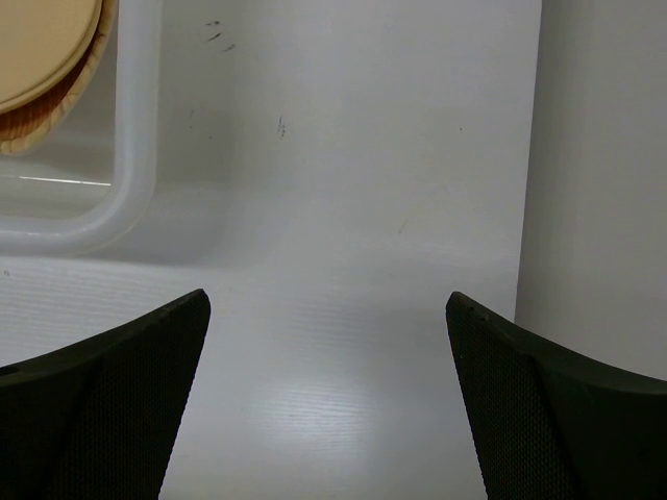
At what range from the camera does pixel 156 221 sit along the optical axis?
0.317 m

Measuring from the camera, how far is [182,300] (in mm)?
131

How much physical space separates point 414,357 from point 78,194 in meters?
0.301

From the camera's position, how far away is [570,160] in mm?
386

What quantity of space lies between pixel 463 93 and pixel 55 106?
0.318 m

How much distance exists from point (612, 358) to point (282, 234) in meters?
0.339

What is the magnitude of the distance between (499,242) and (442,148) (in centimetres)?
10.2

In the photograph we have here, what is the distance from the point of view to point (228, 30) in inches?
12.95

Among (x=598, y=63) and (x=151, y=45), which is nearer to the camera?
(x=151, y=45)

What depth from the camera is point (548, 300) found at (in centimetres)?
38.5

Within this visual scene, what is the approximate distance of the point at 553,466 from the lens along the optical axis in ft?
0.242

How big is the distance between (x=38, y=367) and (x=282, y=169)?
0.273 meters

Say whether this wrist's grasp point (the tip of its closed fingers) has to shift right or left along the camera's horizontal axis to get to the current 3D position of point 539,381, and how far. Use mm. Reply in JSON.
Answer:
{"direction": "right", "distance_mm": 44}

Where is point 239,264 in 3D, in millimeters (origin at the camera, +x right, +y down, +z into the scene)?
(-84, 14, 330)

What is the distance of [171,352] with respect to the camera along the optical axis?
0.116 m

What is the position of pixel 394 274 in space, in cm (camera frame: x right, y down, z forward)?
(4.5, 2.4, 35.7)

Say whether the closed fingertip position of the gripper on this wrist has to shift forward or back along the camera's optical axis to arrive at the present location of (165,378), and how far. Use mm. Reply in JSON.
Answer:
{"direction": "back", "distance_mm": 36}

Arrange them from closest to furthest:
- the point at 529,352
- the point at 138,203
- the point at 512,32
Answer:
the point at 529,352
the point at 138,203
the point at 512,32

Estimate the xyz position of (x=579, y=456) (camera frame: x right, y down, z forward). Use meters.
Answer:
(0.039, 0.034, 0.066)

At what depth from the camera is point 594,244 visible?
0.388 m

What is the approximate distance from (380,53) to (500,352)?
323 mm

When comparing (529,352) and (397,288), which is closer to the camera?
(529,352)

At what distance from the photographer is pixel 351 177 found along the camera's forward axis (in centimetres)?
35.0

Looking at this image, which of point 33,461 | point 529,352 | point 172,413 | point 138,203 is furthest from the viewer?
point 138,203

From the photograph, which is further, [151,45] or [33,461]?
[151,45]

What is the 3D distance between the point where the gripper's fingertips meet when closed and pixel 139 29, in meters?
0.164

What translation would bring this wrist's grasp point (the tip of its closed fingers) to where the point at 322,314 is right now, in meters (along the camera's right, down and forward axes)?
(-0.011, 0.037, 0.195)
